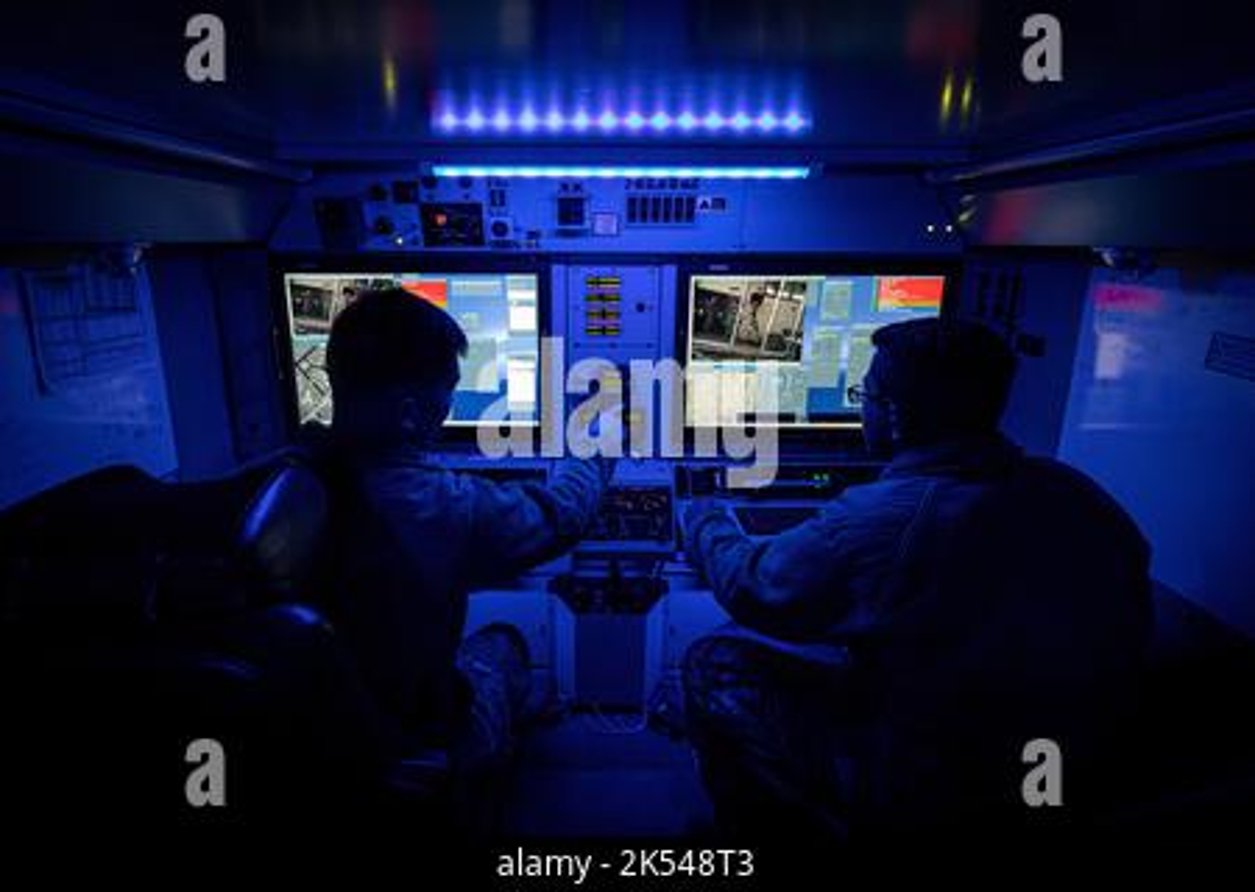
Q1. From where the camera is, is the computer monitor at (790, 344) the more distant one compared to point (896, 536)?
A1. Yes.

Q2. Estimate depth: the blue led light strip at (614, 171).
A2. 1.60 meters.

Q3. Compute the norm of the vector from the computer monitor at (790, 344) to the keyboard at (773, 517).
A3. 0.38 meters.

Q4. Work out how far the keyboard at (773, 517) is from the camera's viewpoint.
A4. 1.59 meters.

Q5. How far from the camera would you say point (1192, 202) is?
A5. 1.03 meters.

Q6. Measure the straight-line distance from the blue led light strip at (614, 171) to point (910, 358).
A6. 0.71 meters.

